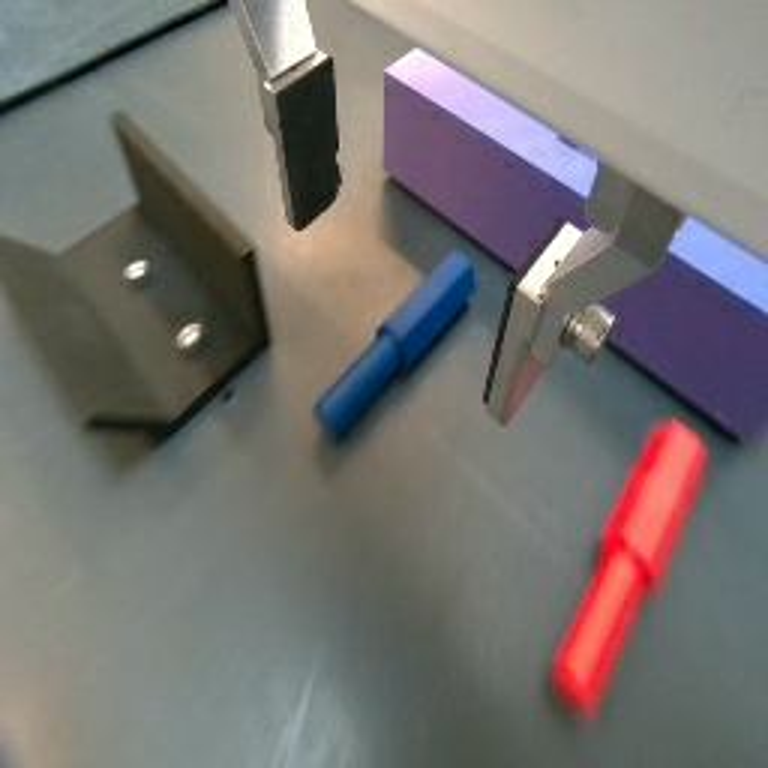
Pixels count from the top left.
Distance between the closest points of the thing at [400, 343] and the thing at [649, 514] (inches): 3.7 inches
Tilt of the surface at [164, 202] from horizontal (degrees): 87 degrees
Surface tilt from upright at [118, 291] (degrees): 89 degrees
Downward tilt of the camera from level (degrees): 54 degrees
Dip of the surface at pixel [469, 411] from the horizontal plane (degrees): 0 degrees
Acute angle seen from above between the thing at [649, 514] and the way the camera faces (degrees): 44 degrees
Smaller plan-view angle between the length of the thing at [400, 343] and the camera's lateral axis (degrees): 45 degrees
